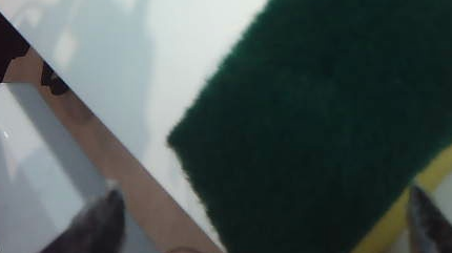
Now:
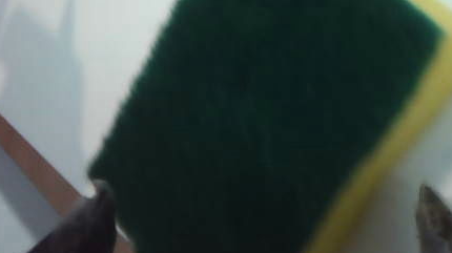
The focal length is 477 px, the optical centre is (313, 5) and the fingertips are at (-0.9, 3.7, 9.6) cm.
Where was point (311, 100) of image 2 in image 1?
[399, 93]
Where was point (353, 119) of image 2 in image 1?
[438, 113]
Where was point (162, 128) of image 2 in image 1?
[248, 105]
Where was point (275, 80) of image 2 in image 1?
[366, 72]
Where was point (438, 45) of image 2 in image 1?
out of view
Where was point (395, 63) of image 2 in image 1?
out of view
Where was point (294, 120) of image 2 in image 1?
[380, 110]
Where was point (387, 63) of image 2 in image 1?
out of view
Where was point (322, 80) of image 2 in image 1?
[412, 76]
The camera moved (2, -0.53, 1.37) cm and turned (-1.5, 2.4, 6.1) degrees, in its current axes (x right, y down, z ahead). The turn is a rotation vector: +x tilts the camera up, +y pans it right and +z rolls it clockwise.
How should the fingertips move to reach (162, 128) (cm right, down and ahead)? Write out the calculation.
In image 1: (248, 105)
Lens distortion: small
With the camera's turn undone = (248, 105) rotated by (1.5, -2.4, -6.1) degrees = (238, 100)
Parallax in x = 238 − 162 = 76 px
Pixels from centre = 238 − 313 = -75 px
Depth = (focal length × move right − pixels from centre × move ahead) ÷ parallax = (477 × 2 − (-75) × 1.37) ÷ 76 = (954 − (-102.75)) ÷ 76 = 1056.75 ÷ 76 = 13.9 cm
Right of the camera = (x − centre x) × depth ÷ focal length = (162 − 313) × 13.9 ÷ 477 = -4.4 cm
Down from the camera = (y − centre y) × depth ÷ focal length = (128 − 5) × 13.9 ÷ 477 = 3.6 cm
From the fingertips = (right, down, depth) − fingertips = (-4.4, 3.6, 13.9) − (-0.9, 3.7, 9.6) = (-3.5, -0.1, 4.3) cm
Between the fingers? no
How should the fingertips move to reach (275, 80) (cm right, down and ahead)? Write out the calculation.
In image 1: (366, 72)
Lens distortion: small
With the camera's turn undone = (366, 72) rotated by (1.5, -2.4, -6.1) degrees = (352, 54)
Parallax in x = 352 − 275 = 77 px
Pixels from centre = 352 − 313 = 39 px
Depth = (focal length × move right − pixels from centre × move ahead) ÷ parallax = (477 × 2 − 39 × 1.37) ÷ 77 = (954 − 53.43) ÷ 77 = 900.57 ÷ 77 = 11.7 cm
Right of the camera = (x − centre x) × depth ÷ focal length = (275 − 313) × 11.7 ÷ 477 = -0.9 cm
Down from the camera = (y − centre y) × depth ÷ focal length = (80 − 5) × 11.7 ÷ 477 = 1.8 cm
From the fingertips = (right, down, depth) − fingertips = (-0.9, 1.8, 11.7) − (-0.9, 3.7, 9.6) = (0.0, -1.9, 2.1) cm
Between the fingers? no
